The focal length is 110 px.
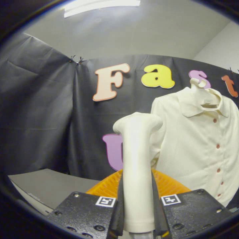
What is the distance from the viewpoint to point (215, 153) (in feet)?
0.721

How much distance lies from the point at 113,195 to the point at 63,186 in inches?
13.30

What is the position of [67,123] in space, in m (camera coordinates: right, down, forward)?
(-0.337, 0.029, 0.646)

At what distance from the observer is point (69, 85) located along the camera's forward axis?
2.388 ft

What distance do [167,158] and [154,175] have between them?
0.175 meters

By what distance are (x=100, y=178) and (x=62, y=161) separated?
0.941 feet

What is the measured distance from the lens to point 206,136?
24.4cm

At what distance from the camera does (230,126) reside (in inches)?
9.30

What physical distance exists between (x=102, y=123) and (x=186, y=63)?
944 millimetres

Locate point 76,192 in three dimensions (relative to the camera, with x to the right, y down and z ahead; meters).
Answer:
(-0.041, 0.070, 0.067)

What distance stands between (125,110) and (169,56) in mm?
735

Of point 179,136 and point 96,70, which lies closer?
point 179,136

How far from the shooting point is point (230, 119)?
24.4 cm

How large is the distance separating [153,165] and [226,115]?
337 millimetres

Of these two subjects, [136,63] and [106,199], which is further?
[136,63]

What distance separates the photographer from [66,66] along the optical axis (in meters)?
0.704

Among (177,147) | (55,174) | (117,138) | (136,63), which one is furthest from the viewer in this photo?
(136,63)

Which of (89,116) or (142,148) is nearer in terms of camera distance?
(142,148)

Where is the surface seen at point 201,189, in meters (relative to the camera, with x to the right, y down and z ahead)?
(0.064, 0.068, 0.051)

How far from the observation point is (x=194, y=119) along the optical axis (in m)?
0.270

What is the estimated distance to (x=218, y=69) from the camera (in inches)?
25.58

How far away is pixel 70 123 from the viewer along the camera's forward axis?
26.32 inches

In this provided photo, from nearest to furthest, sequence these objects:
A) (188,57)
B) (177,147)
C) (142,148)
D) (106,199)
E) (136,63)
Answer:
(106,199) < (142,148) < (177,147) < (136,63) < (188,57)
